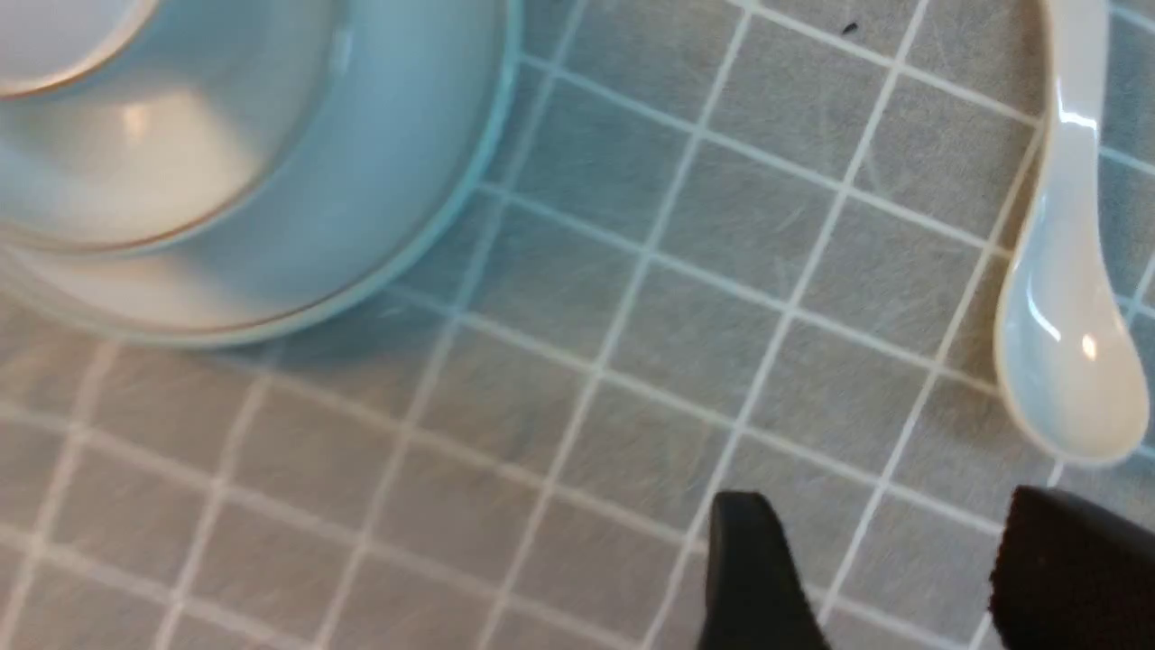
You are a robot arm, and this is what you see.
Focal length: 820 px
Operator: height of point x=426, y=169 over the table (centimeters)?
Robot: 1.5 centimeters
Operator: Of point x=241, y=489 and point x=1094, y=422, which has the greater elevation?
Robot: Point x=1094, y=422
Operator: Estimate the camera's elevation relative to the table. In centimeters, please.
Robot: 25.7 centimeters
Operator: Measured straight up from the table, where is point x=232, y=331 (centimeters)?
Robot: 2.1 centimeters
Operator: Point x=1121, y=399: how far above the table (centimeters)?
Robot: 2.2 centimeters
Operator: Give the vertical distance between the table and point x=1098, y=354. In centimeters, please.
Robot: 1.9 centimeters
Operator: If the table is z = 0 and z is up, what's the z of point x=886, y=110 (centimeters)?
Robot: 0.0 centimeters
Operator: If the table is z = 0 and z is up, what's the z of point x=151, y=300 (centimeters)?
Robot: 1.6 centimeters
